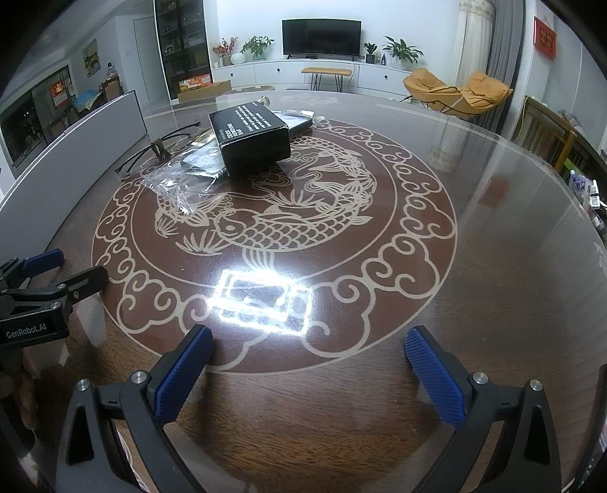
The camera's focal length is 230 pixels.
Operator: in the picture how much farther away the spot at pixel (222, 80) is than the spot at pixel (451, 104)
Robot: By about 982 mm.
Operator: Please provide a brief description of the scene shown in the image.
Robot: A wide-angle view shows blue-padded gripper fingers before a shiny wooden table with a decorative fish design, on which a black box and clear plastic packaging rest, with a living room in the background.
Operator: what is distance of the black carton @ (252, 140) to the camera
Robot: It's roughly 173 mm from the lens.
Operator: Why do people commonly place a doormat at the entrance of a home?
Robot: A doormat allows people to wipe dirt and moisture from their shoes before entering.
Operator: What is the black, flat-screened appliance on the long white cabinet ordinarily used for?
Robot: Watching programmes and films
